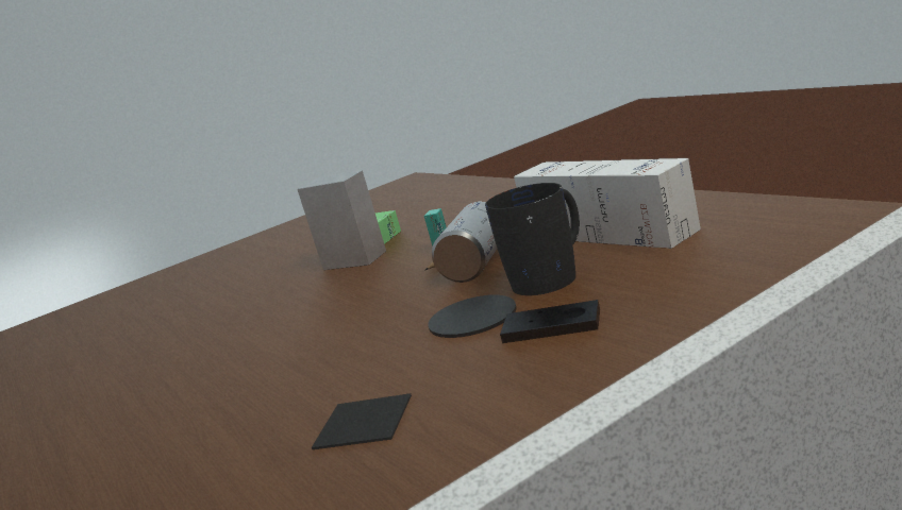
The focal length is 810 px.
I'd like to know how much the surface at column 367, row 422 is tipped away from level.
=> 0 degrees
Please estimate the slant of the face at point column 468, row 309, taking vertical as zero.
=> 90 degrees
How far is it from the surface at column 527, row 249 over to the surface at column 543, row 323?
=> 4.2 in
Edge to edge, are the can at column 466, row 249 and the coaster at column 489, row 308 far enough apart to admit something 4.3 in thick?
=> no
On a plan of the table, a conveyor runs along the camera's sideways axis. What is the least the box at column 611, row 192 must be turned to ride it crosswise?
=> 36 degrees
